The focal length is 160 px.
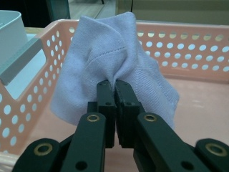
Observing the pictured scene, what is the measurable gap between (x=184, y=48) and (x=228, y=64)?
0.234 ft

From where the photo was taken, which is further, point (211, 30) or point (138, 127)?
point (211, 30)

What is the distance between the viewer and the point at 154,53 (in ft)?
0.812

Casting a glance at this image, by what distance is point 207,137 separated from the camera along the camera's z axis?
0.608 ft

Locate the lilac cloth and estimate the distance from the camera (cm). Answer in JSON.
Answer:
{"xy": [109, 60], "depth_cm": 10.5}

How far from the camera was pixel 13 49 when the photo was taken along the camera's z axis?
10.12 inches

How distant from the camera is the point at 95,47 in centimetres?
11.1

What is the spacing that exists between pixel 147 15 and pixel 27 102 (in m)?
1.431

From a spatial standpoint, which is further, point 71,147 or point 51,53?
point 51,53

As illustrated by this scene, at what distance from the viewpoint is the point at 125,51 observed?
0.110 meters

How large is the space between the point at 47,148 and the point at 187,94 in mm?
222

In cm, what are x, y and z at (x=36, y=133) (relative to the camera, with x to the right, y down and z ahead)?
(-9.3, 5.6, 17.8)

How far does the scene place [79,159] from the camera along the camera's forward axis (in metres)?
0.048

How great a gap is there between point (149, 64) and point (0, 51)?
0.231 metres

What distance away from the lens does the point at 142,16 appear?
1397 millimetres

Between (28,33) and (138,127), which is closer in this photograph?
(138,127)

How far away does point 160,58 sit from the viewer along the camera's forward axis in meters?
0.252

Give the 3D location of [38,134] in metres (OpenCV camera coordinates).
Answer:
(-0.091, 0.058, 0.177)
